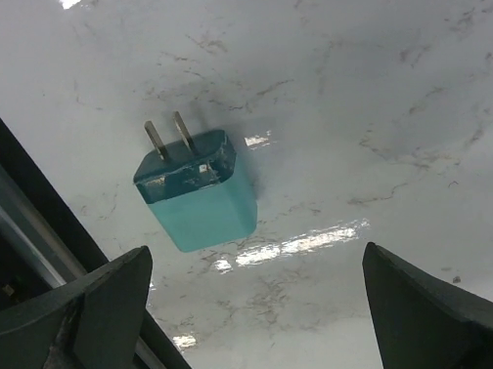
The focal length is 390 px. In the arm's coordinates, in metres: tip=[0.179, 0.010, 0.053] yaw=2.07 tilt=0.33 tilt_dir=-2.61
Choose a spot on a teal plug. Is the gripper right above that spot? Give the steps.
Teal plug: pixel (191, 181)
Spot straight below the gripper: (255, 220)
Error right in the image ≈ -0.026 m
Error up in the image ≈ 0.023 m
Image right, in the arm's axes = (cos(yaw), sin(yaw)) = (cos(2.07), sin(2.07)) = (-0.479, 0.878)
Image up, in the arm's axes = (-sin(yaw), cos(yaw)) = (-0.878, -0.479)
Move = error right × image right + error up × image up = -0.026 × (-0.479, 0.878) + 0.023 × (-0.878, -0.479) = (-0.008, -0.034) m
New position = tip + move = (0.179, 0.010) + (-0.008, -0.034) = (0.171, -0.024) m
Length of the move = √((-0.008)² + (-0.034)²) = 0.035 m
Lined up (within 0.02 m)? 0.035 ≥ 0.02, so no
